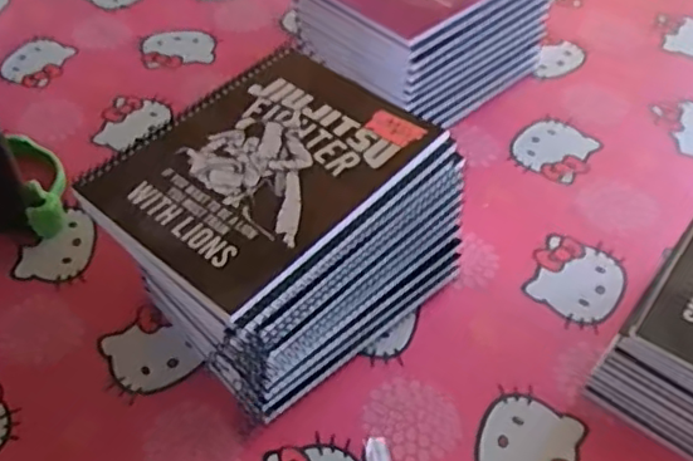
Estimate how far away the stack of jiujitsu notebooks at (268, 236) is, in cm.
51.4
